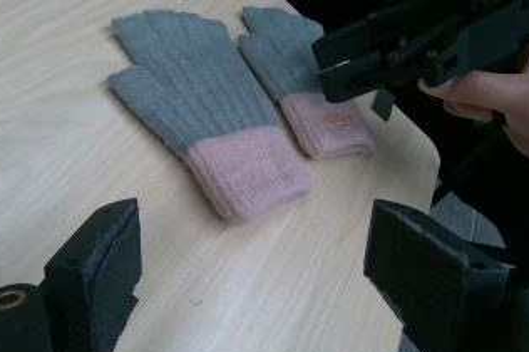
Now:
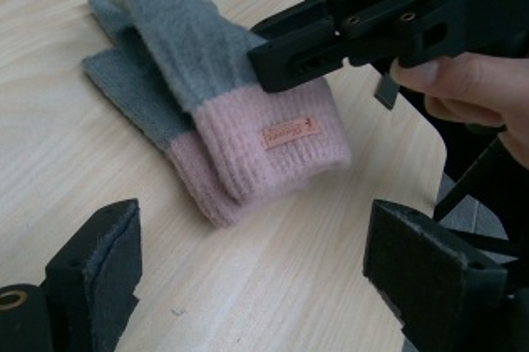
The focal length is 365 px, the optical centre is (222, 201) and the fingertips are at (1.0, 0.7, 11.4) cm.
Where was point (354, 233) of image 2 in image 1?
[354, 234]
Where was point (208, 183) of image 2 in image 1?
[223, 185]
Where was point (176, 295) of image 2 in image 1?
[194, 287]
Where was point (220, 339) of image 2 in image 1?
[234, 327]
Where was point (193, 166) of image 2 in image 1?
[209, 170]
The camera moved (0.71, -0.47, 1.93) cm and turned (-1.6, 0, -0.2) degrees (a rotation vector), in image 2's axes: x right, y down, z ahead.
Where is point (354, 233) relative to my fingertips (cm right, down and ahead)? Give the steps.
Same point in image 1: (354, 234)
Lens distortion: small
Without the rotation = (354, 234) rotated by (1.6, 0, 0.2) degrees = (354, 224)
Parallax in y = 224 - 233 = -9 px, too small to triangulate
Depth ~ 23.9 cm
Right of the camera = (x - centre x) * depth / focal length = (354 - 222) * 23.9 / 365 = 8.6 cm
Down from the camera = (y - centre y) * depth / focal length = (233 - 201) * 23.9 / 365 = 2.1 cm
Offset = (right, down, depth) - fingertips = (8.6, 2.1, 23.9) - (1.0, 0.7, 11.4) = (7.6, 1.4, 12.5) cm
Between the fingers? no
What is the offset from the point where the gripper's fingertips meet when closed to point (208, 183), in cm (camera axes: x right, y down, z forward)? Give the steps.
Same point in image 1: (223, 185)
Lens distortion: small
Without the rotation = (223, 185) rotated by (1.6, 0, 0.2) degrees = (223, 175)
Parallax in x = 223 - 208 = 15 px
Pixels from centre = 223 - 222 = 1 px
Depth = (focal length * move right - pixels from centre * move ahead) / parallax = (365 * 0.71 - 1 * 1.93) / 15 = (259.15 - 1.93) / 15 = 257.22 / 15 = 17.1 cm
Right of the camera = (x - centre x) * depth / focal length = (208 - 222) * 17.1 / 365 = -0.7 cm
Down from the camera = (y - centre y) * depth / focal length = (183 - 201) * 17.1 / 365 = -0.8 cm
Offset = (right, down, depth) - fingertips = (-0.7, -0.8, 17.1) - (1.0, 0.7, 11.4) = (-1.7, -1.5, 5.7) cm
Between the fingers? no
